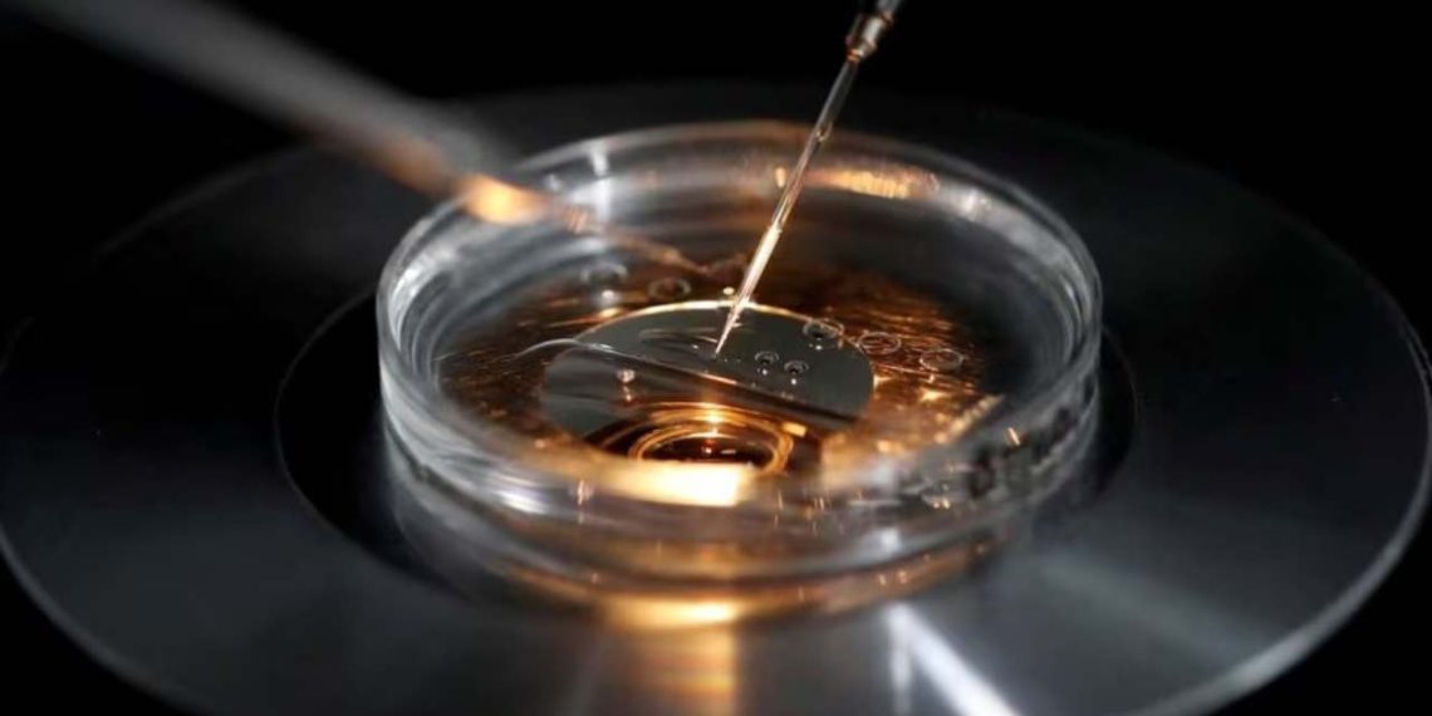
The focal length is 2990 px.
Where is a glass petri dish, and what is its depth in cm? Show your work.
Position in the image: (768, 426)
Endpoints: (385, 402), (1094, 346)
Apparent size = sqrt((1094 - 385)^2 + (402 - 346)^2) = 711 px
True size: about 5.4 cm
Depth = focal length * true size / apparent size = 2990 * 5.4 / 711 = 22.7 cm
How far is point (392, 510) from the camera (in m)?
0.21
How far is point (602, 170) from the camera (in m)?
0.26
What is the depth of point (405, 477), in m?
0.22
